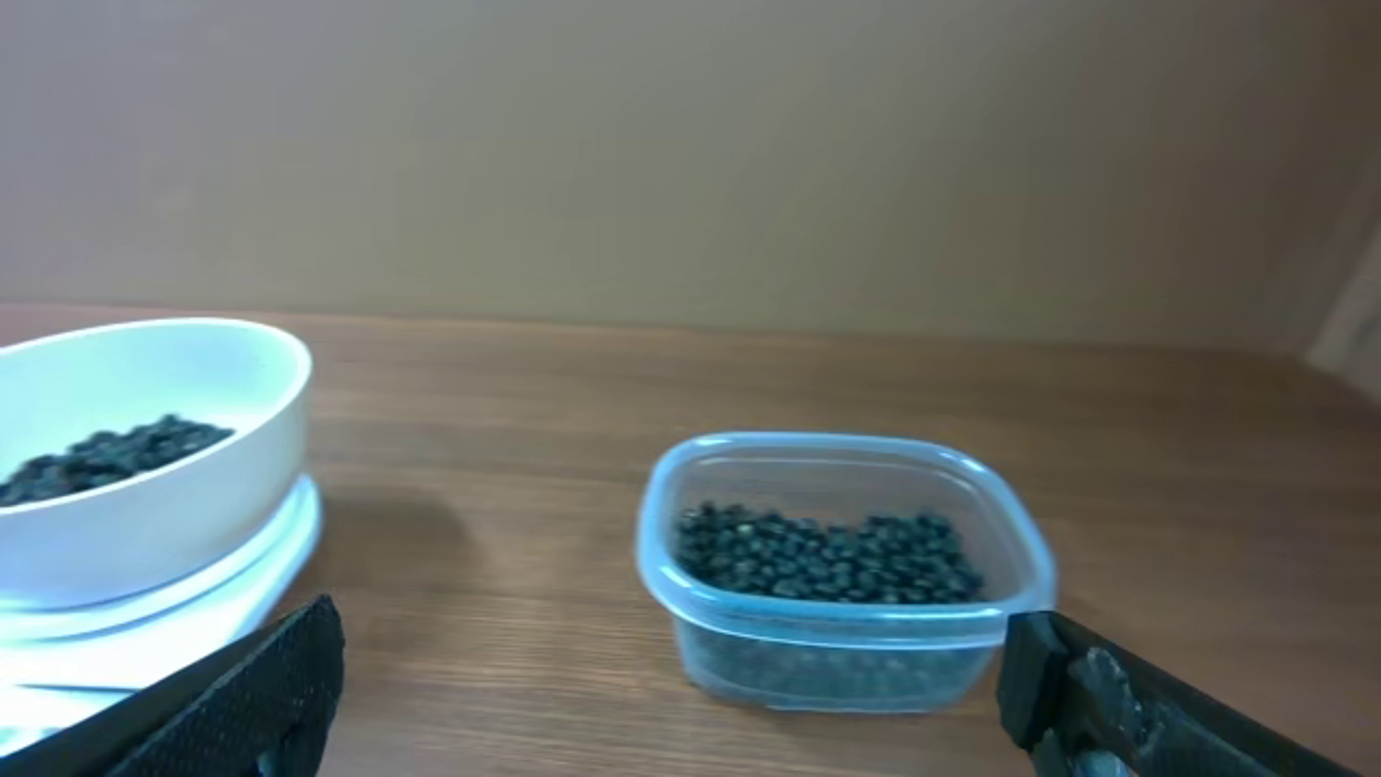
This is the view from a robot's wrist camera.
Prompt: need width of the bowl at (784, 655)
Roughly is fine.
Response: I'd put it at 0.15m.

